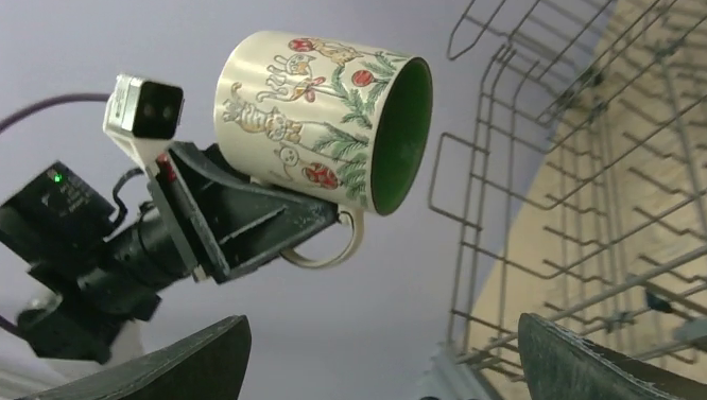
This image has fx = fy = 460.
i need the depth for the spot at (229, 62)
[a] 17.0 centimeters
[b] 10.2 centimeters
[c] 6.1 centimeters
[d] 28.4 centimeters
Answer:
[d] 28.4 centimeters
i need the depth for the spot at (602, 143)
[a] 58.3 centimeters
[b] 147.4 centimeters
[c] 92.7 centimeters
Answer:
[a] 58.3 centimeters
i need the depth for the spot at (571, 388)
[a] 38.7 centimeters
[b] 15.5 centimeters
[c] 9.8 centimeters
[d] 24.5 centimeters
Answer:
[c] 9.8 centimeters
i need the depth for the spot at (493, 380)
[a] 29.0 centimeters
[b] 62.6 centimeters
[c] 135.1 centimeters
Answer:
[b] 62.6 centimeters
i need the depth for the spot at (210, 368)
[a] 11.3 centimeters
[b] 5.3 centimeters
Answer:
[a] 11.3 centimeters
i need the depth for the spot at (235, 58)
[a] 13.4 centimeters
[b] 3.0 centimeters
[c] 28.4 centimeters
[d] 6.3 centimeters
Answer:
[c] 28.4 centimeters
